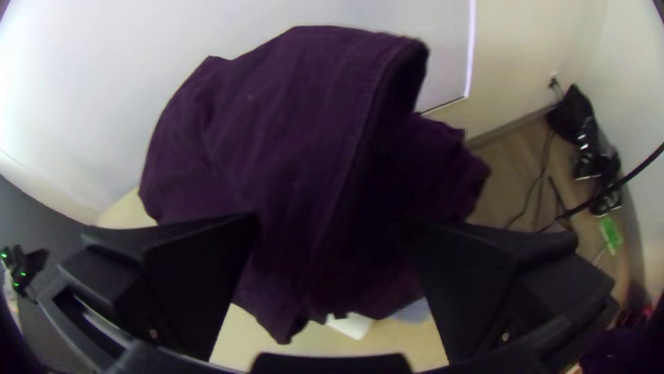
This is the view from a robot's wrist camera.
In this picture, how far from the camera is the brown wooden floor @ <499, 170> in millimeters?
1029 mm
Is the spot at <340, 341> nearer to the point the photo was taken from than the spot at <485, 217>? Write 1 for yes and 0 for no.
1
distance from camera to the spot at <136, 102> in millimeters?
436 mm
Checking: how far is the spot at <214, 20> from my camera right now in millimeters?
356 mm
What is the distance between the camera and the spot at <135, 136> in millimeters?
520 mm
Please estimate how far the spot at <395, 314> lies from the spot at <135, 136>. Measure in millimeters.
755 mm
